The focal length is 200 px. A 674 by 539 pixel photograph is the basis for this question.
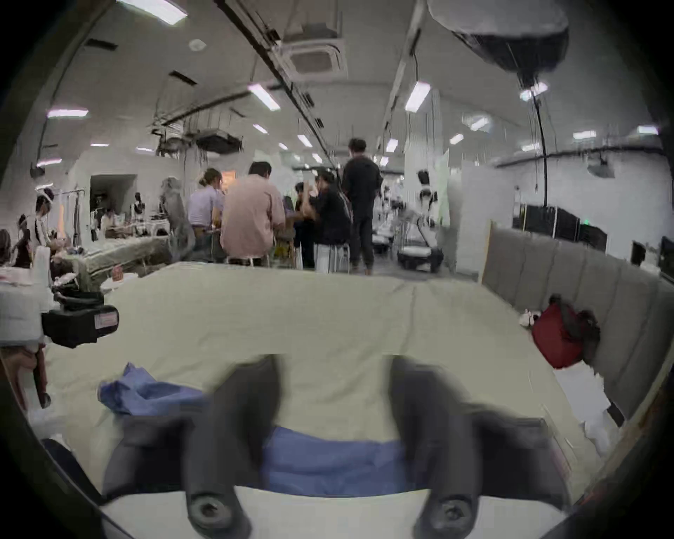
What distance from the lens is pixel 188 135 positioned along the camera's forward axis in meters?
4.372

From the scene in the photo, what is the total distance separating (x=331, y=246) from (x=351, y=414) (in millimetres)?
2047

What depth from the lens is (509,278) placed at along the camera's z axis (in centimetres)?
73.9

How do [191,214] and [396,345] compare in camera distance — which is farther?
[191,214]

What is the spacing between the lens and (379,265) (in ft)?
10.466

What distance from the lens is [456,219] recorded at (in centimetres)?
279.2

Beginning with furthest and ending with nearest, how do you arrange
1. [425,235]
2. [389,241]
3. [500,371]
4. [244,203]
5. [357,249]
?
[389,241], [425,235], [357,249], [244,203], [500,371]

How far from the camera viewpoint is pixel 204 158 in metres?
5.449

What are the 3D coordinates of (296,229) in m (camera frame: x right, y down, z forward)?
(-0.458, -0.454, 2.175)

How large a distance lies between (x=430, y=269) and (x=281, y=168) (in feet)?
21.612

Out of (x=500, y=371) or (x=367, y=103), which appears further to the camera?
(x=367, y=103)

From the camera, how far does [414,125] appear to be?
4.636 metres

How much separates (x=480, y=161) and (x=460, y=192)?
4.455 m

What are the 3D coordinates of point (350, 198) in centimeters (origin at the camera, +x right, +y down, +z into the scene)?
(15.1, -82.1, 221.0)

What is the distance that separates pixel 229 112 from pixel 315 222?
22.025ft

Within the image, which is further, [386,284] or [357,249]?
[357,249]

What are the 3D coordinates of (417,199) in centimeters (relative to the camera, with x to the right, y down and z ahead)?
(121.2, -107.1, 275.0)

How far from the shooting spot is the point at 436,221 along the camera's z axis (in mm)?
3001

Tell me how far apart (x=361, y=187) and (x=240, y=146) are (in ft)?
19.765

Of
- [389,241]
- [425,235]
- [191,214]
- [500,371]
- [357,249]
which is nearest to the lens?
[500,371]

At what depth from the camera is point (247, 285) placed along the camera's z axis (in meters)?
0.832

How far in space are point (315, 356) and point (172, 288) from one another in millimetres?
767

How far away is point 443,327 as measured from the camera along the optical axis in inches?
22.91
